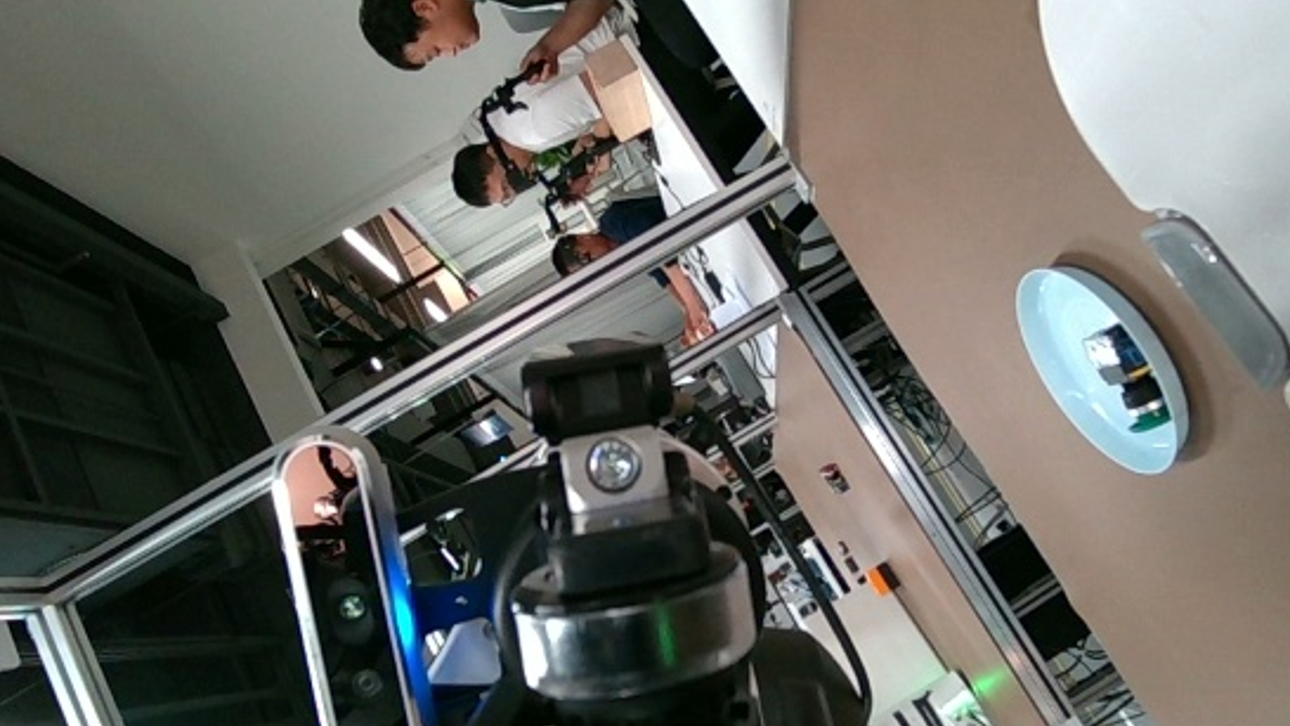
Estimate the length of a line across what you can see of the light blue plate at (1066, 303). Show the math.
Real span ≈ 17.8 cm
Edge pixels: (1041, 270), (1170, 465)
Span in the image = √((1170 − 1041)² + (465 − 270)²) = 234 px
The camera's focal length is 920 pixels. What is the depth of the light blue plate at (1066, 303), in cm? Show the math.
Depth = focal length × real span / span in the image = 920 × 17.8 / 234 = 70.0 cm
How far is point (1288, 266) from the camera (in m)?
0.249
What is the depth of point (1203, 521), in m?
0.734
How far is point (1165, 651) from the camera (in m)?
0.960
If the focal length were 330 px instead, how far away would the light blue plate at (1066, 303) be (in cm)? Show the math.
Depth = focal length × real span / span in the image = 330 × 17.8 / 234 = 25.1 cm
